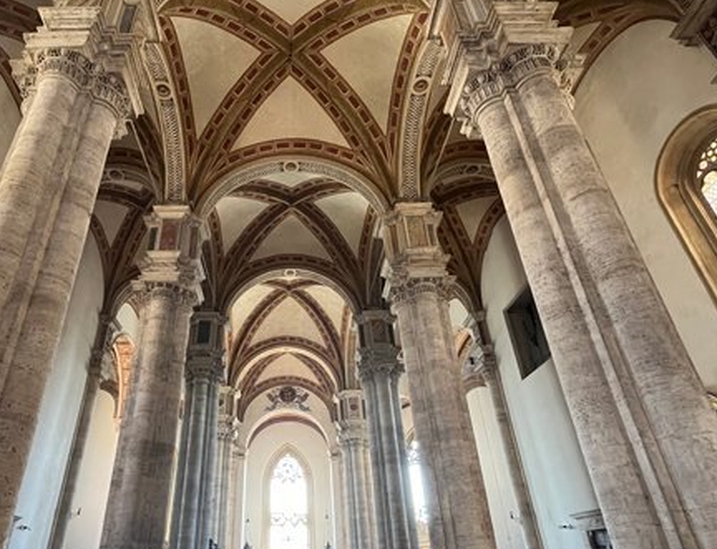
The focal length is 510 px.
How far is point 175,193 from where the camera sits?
11.1 meters

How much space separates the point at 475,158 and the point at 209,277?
8496 mm

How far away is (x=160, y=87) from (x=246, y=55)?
2.04m

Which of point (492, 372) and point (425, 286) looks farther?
point (492, 372)

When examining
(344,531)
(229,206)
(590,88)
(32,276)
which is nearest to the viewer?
(32,276)

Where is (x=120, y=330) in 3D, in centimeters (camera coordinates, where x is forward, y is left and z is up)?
(1563, 771, -183)

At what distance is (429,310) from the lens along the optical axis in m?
10.4

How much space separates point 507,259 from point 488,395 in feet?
16.2

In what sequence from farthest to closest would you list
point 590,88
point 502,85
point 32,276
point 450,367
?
1. point 590,88
2. point 450,367
3. point 502,85
4. point 32,276

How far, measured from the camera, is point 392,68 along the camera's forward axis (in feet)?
38.5

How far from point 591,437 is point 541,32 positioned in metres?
4.67

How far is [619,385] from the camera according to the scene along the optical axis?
4510 millimetres

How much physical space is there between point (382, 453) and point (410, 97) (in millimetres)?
9509

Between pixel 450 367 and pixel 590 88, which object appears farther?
pixel 590 88

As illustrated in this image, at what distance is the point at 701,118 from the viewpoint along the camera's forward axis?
373 inches

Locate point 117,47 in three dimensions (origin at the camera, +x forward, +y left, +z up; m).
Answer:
(6.14, 3.01, 2.81)

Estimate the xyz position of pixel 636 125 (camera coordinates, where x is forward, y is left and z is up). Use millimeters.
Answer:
(10534, -5115, 2773)

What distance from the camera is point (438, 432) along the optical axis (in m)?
9.15

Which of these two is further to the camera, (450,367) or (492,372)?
(492,372)

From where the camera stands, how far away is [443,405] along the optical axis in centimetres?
931

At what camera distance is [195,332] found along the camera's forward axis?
15.8 meters

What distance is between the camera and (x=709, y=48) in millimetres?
8618

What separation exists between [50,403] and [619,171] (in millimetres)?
13703
